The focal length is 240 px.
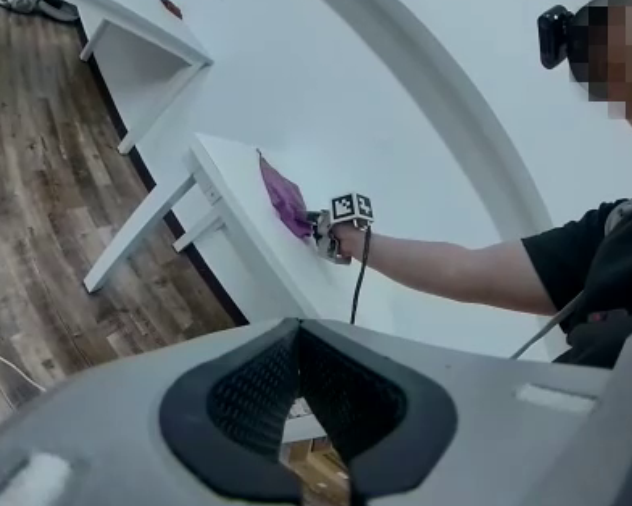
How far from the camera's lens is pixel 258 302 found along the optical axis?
3.871 feet

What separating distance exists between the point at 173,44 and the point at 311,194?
0.823 metres

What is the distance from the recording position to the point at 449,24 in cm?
55.4

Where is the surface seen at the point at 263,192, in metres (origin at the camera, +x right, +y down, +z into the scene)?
(-0.122, -0.140, 0.547)

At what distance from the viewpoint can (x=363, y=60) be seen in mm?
764

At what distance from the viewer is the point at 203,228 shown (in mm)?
1026

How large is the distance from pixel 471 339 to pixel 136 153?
1923mm

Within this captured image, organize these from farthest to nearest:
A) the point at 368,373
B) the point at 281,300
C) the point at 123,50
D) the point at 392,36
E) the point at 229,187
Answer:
the point at 123,50
the point at 392,36
the point at 281,300
the point at 229,187
the point at 368,373

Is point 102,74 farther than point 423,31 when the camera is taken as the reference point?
Yes

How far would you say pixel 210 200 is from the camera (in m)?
0.455

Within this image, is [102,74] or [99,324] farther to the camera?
[102,74]

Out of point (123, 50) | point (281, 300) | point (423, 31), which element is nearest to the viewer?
point (281, 300)

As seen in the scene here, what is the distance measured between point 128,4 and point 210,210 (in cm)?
88.5

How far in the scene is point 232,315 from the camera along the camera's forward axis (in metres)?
1.213

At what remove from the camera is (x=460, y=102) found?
76.5 centimetres

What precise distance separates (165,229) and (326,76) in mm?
1045

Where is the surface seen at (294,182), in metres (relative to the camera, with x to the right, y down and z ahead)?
(-0.073, -0.240, 0.808)

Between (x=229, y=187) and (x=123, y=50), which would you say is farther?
(x=123, y=50)

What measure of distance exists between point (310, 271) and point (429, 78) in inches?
34.22

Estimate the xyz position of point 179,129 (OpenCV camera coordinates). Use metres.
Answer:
(-0.649, -0.568, 0.949)

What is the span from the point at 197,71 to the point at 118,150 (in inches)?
24.50

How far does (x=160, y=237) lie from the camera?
3.444 ft

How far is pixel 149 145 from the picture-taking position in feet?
3.286
